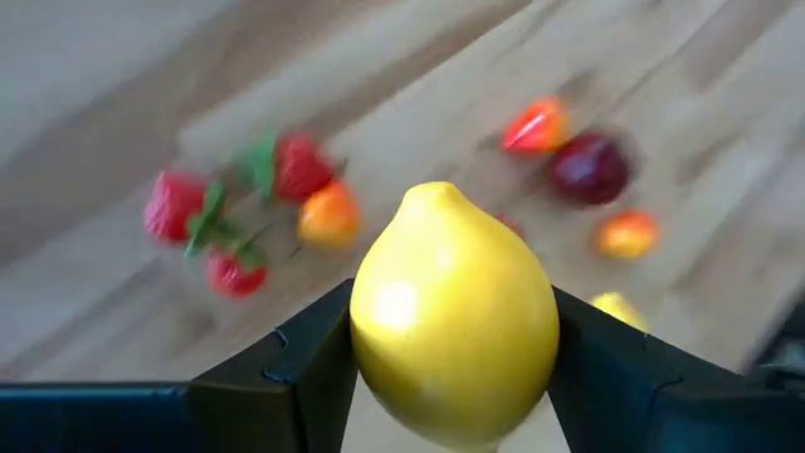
Prompt: What is the depth of the yellow lemon relative to the orange fruit @ (330, 215), as seen from the camera: closer or farther?
Response: closer

Prompt: Would a person carrying the orange fruit @ (330, 215) over to the yellow lemon have to move it toward the right or the left side of the photo?
Response: right

Prompt: To put the orange fruit @ (330, 215) at the yellow lemon, which way in the frame must it move? Answer with up or down.
Response: down

